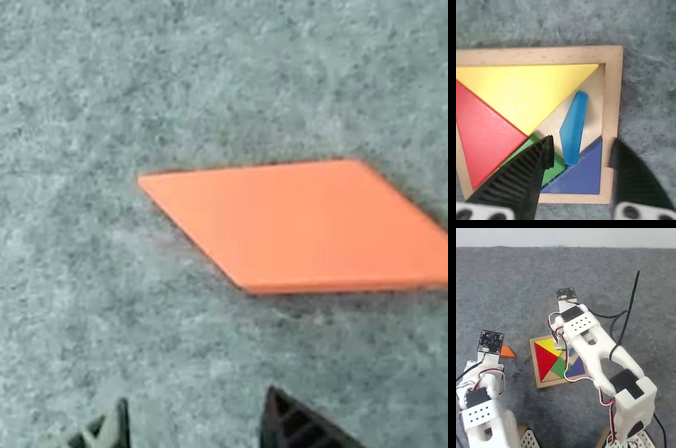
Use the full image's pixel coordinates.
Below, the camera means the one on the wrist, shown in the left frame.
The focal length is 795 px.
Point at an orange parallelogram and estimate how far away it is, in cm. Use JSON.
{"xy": [318, 227], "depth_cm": 14.9}
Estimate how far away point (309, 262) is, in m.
0.15
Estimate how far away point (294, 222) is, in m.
0.15
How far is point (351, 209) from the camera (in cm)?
14.8
